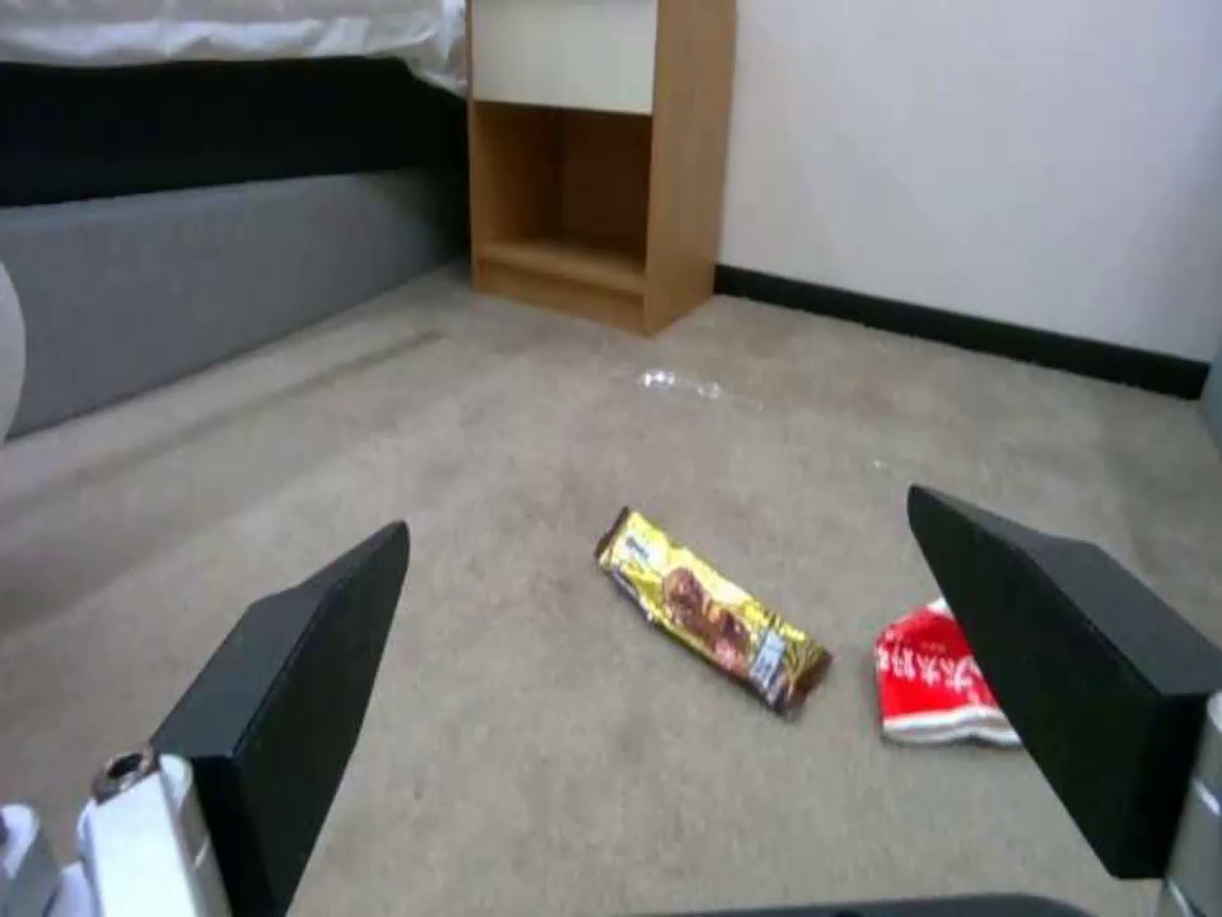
**Question:** Can I get the width of the gold-brown bar wrapper at (710, 609)? Give it in cm.
**Answer:** about 6.6 centimeters

**Question:** Can u tell how long the gold-brown bar wrapper at (710, 609) is
Give it in cm.
**Answer:** about 20.4 centimeters

**Question:** depth from camera for the red-white wrapper at (936, 676)
Give it in cm.
**Answer:** about 45.7 centimeters

**Question:** Work out how far the red-white wrapper at (936, 676) is from the gold-brown bar wrapper at (710, 609). Give it in cm.
**Answer:** about 16.8 centimeters

